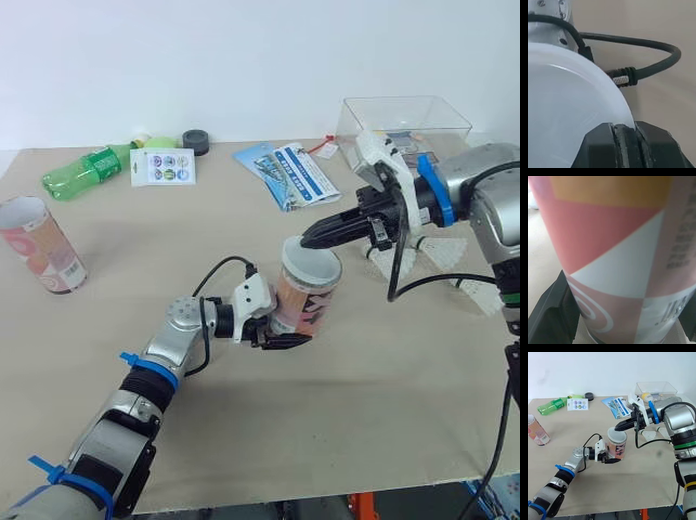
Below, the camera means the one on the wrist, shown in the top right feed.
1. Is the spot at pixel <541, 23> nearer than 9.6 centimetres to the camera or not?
no
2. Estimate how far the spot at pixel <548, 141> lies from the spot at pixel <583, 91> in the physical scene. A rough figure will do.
About 0.02 metres apart.
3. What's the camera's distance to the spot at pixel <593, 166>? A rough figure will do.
The camera is 0.07 metres from the spot at pixel <593, 166>.
